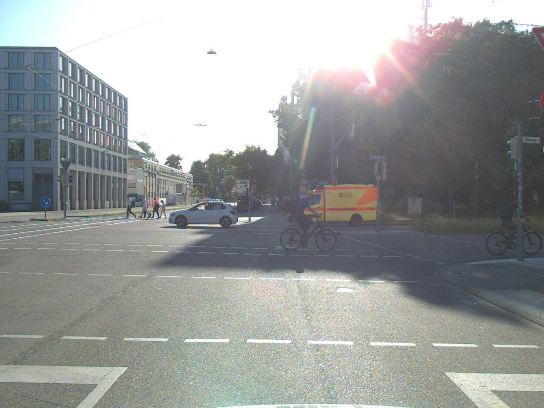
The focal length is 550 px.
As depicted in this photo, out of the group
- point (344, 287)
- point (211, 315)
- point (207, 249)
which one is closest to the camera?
point (211, 315)

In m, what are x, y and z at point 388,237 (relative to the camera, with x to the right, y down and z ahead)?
(4.83, 1.31, 22.56)

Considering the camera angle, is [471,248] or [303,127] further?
[303,127]

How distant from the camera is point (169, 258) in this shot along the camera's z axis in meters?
14.7

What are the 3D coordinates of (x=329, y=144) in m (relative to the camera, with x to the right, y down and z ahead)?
(4.80, -4.71, 45.44)

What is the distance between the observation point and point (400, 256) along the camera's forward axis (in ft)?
52.9

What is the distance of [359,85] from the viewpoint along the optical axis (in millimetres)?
43829

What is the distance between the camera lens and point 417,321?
740 cm

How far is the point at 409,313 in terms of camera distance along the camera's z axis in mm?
7985

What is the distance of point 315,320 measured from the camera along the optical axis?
24.4 feet

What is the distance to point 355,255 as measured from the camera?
53.2 ft

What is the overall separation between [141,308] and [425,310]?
13.8ft

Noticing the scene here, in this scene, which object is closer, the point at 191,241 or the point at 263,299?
the point at 263,299

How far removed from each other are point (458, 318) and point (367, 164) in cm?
3654

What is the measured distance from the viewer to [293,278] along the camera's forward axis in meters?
11.4

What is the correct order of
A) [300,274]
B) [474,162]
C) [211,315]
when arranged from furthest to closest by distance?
[474,162]
[300,274]
[211,315]

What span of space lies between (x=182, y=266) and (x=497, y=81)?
40094 millimetres

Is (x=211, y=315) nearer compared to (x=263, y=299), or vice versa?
(x=211, y=315)

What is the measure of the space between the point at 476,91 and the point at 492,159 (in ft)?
17.1

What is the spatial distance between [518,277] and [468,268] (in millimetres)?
1966

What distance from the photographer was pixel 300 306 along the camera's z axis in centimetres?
830

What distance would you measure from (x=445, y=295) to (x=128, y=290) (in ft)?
18.2

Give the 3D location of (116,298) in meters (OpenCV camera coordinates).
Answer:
(-2.45, 1.42, 8.76)
